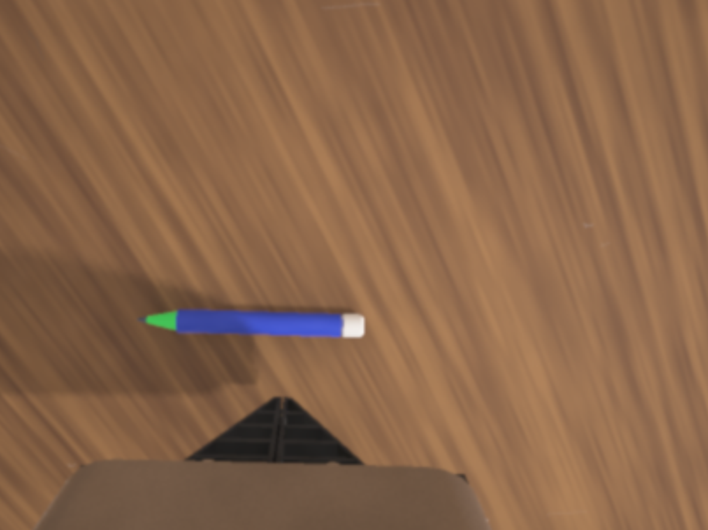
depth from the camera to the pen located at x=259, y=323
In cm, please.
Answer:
17.2 cm.
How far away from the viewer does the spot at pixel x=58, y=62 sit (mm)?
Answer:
That's 145 mm.
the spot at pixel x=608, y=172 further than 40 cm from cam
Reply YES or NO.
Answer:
NO
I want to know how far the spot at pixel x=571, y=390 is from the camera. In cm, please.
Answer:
Somewhere near 20.8 cm.
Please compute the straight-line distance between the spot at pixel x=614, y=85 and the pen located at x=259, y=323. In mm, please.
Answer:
They're about 150 mm apart.
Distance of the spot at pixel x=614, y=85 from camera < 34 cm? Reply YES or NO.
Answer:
YES
